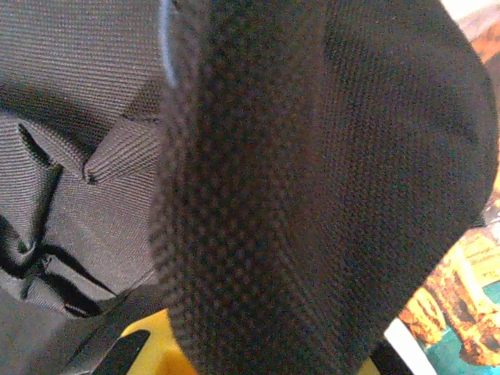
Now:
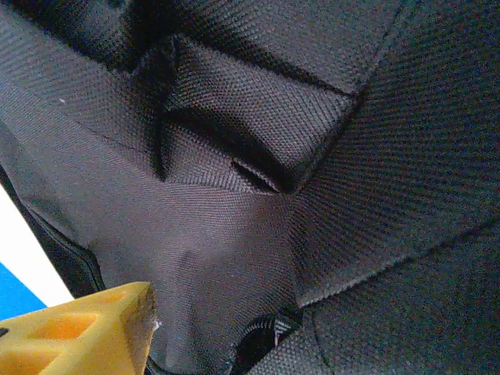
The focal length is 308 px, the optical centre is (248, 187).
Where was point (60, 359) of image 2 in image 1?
on the gripper
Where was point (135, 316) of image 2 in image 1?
on the gripper
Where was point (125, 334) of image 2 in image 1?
on the gripper
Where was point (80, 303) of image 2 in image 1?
on the gripper
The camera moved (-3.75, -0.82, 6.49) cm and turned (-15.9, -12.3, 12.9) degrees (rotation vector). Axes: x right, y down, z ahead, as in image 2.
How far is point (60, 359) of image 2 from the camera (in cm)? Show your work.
Same point in image 1: it moves with the camera, so can't triangulate
Depth ≈ 5.4 cm
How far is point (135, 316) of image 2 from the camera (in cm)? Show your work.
Same point in image 1: it moves with the camera, so can't triangulate
Depth ≈ 7.5 cm
